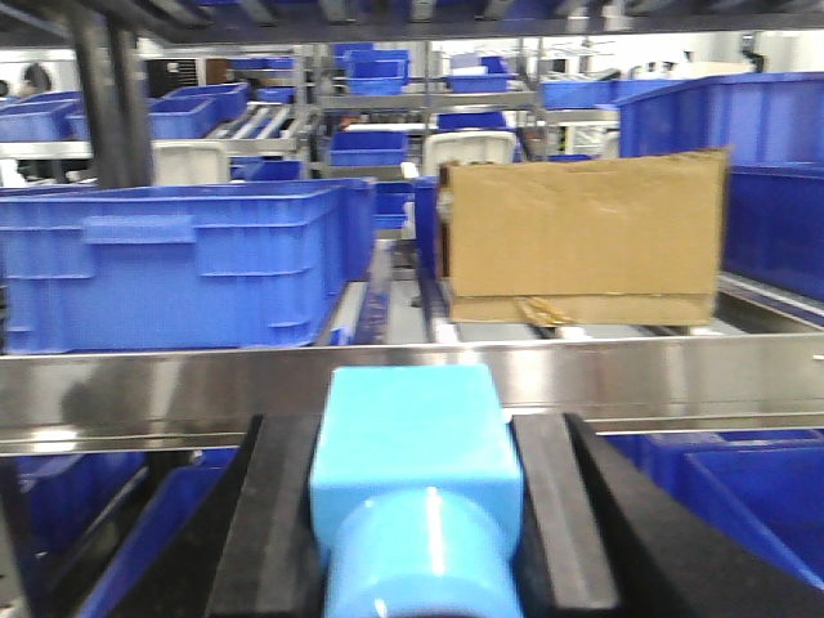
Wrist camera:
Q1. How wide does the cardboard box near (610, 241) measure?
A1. approx. 18.6 cm

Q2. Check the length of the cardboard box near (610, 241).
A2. approx. 29.8 cm

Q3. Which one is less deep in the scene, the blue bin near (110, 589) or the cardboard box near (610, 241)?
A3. the cardboard box

